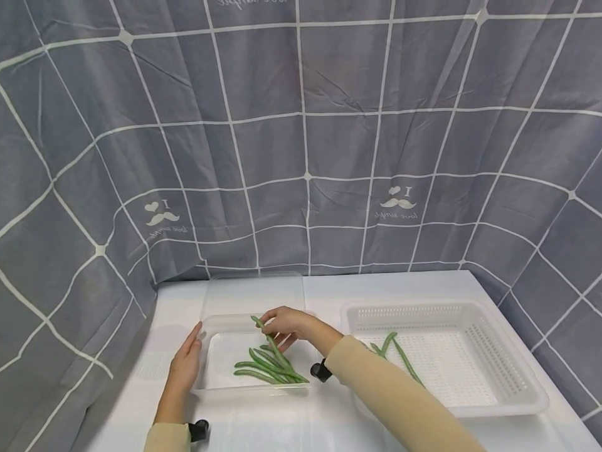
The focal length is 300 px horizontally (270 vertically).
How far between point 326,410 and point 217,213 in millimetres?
540

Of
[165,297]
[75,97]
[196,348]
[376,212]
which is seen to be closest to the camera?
[75,97]

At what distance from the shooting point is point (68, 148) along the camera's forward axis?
0.478 m

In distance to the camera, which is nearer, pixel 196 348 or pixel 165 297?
pixel 196 348

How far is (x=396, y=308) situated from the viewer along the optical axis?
0.712 m

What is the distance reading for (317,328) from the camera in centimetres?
53.2

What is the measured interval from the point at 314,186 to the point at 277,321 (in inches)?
14.17

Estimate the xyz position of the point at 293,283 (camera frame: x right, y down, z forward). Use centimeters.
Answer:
(-2.2, 19.2, 89.4)

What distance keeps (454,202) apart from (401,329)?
1.259 ft

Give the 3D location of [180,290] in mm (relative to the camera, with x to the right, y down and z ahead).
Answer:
(-360, 215, 881)

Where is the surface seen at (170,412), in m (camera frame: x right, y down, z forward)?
(-0.222, 0.353, 0.503)

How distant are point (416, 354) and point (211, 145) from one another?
707 millimetres

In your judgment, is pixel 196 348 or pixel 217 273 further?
pixel 217 273

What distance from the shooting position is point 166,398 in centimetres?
52.9

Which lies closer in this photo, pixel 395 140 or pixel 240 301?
pixel 395 140

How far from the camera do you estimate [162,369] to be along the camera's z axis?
685 millimetres

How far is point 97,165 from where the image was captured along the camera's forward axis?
55.4 centimetres

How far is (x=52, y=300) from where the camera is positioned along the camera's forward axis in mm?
449

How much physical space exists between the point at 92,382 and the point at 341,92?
0.767 meters

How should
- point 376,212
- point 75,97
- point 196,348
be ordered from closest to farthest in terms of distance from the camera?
point 75,97, point 196,348, point 376,212

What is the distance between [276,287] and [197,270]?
0.241 metres

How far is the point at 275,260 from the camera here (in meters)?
0.885

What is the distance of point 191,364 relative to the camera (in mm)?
600
